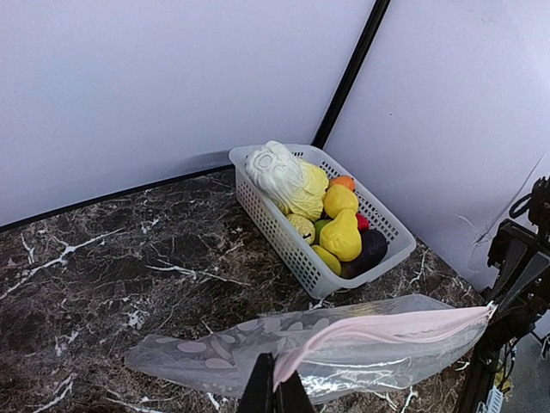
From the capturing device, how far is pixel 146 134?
51.9 cm

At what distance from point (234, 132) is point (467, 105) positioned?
2.040 ft

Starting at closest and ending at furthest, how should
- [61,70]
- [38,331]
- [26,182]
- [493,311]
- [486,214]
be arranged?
[493,311], [38,331], [61,70], [26,182], [486,214]

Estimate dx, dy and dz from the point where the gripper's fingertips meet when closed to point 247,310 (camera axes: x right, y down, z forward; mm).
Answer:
(-34, 101, 336)

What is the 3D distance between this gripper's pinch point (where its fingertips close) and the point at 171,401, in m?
0.289

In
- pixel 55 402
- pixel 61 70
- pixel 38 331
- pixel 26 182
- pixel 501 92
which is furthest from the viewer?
pixel 501 92

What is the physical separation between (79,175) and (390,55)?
33.49 inches

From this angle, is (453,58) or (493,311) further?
(453,58)

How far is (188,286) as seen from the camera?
1.397ft

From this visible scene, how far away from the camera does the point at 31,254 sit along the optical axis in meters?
0.353

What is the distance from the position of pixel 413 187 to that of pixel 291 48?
51.9 cm

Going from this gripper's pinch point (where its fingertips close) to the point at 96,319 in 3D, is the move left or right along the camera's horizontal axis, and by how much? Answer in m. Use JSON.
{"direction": "left", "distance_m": 0.232}

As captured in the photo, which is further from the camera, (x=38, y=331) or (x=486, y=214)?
(x=486, y=214)

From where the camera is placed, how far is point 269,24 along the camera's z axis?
535 millimetres

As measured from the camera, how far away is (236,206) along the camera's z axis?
23.89 inches

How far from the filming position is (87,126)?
0.418 metres

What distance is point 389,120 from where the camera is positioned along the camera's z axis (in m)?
0.802

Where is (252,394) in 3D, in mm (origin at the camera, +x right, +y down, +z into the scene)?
(-4, 48, 66)

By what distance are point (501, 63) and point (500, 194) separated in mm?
345

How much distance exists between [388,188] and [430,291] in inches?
14.45

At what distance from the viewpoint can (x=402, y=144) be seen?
792mm

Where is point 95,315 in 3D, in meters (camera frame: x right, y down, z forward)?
(-0.233, 0.145, 0.334)

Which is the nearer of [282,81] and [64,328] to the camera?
[64,328]

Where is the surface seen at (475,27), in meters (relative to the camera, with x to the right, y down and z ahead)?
(0.547, -0.472, 0.539)

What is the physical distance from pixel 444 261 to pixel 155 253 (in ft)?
2.388

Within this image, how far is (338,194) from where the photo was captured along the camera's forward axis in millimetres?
535

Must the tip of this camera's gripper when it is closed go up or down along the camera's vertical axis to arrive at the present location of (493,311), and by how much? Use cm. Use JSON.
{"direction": "down", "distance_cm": 3.5}
